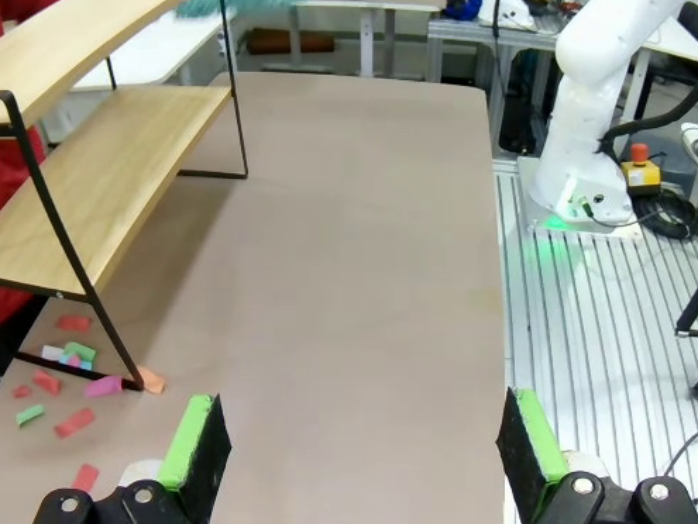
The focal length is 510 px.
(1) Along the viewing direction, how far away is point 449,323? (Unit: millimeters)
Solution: 598
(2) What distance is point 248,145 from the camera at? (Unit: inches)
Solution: 34.6
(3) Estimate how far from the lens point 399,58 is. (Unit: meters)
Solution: 3.384
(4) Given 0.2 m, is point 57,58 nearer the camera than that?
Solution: No
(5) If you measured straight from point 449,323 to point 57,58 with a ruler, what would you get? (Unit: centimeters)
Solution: 50.2
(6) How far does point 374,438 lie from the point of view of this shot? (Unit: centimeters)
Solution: 49.6
